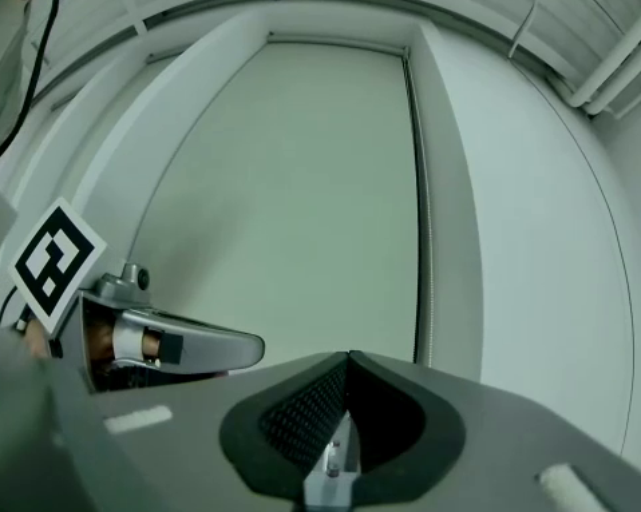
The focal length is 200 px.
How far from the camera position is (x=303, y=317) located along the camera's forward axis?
0.41 meters

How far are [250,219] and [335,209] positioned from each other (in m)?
0.20

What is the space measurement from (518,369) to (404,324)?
23.5 centimetres

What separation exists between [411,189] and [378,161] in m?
0.12

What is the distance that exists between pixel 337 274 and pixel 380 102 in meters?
0.63

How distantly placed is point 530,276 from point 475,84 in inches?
23.86

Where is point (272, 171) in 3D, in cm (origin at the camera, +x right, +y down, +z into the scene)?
(-12.9, -21.9, 51.1)

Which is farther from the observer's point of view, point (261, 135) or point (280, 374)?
point (261, 135)

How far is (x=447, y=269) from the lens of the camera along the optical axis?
34.8 centimetres

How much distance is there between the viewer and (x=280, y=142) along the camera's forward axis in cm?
54.2

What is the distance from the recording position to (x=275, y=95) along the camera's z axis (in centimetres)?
61.3

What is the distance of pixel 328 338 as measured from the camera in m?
0.39

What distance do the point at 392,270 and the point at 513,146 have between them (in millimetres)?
447

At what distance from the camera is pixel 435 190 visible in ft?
1.42

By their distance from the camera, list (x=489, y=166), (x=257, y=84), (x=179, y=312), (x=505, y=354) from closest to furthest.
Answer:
(x=505, y=354) < (x=489, y=166) < (x=179, y=312) < (x=257, y=84)

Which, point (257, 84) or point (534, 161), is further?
point (257, 84)

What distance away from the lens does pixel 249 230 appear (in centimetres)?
46.6

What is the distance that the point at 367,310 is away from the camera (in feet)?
1.33

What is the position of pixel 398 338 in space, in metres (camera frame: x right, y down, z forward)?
(0.160, 0.177, 0.387)

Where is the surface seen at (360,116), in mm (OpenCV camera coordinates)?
(116, -450, 569)

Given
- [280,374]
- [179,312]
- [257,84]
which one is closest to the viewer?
[280,374]

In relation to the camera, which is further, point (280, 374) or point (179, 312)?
point (179, 312)

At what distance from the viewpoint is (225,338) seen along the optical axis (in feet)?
0.43
